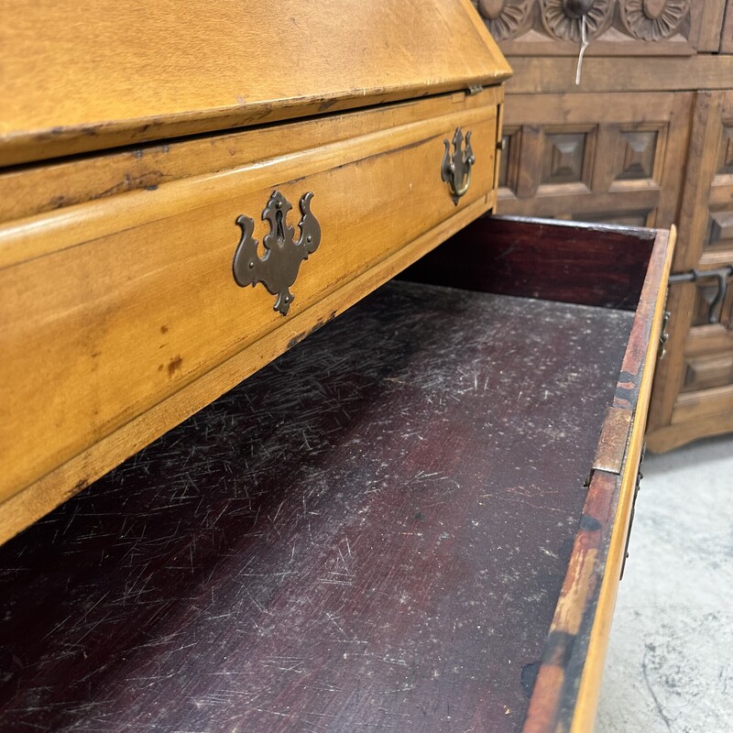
depth to the ornate brass hardware at column 276, row 249:
724 millimeters
